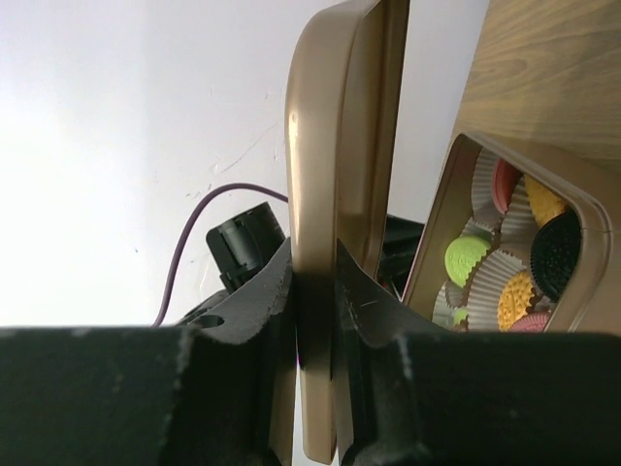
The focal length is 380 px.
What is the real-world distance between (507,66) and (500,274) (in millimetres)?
237

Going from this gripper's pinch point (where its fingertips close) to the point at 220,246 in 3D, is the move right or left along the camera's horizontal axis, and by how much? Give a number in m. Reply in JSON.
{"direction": "left", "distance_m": 0.088}

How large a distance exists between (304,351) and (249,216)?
0.816 feet

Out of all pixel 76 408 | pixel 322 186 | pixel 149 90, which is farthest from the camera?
pixel 149 90

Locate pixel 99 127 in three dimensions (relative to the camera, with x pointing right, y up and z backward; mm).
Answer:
(-337, 169, -588)

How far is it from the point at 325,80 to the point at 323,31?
0.01 metres

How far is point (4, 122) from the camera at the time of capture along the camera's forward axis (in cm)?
60.5

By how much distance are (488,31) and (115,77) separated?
519mm

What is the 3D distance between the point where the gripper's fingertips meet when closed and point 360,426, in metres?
0.09

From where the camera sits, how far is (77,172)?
61.6 centimetres

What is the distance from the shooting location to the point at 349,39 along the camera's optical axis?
89 mm

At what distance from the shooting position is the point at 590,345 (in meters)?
0.03

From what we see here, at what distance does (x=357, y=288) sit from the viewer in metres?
0.10

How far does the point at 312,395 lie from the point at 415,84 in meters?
0.50

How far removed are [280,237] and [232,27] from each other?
0.35 m

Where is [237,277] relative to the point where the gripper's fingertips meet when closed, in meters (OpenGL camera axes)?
(-0.072, -0.022, -0.209)

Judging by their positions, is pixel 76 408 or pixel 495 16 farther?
pixel 495 16

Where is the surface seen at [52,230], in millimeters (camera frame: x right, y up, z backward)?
(-454, 9, -650)

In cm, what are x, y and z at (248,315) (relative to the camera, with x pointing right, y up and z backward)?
(-1.4, -1.6, -7.8)

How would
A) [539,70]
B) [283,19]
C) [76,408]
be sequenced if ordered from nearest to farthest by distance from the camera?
1. [76,408]
2. [539,70]
3. [283,19]

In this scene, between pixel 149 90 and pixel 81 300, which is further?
pixel 81 300

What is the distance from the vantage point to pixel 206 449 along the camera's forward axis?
3.5 centimetres

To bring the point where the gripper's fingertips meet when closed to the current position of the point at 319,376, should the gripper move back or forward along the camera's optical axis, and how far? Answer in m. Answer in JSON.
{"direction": "back", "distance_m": 0.031}

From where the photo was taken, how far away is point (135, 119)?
57.5cm

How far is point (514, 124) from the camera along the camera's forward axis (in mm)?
344

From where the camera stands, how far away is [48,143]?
608 mm

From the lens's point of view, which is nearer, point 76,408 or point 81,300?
point 76,408
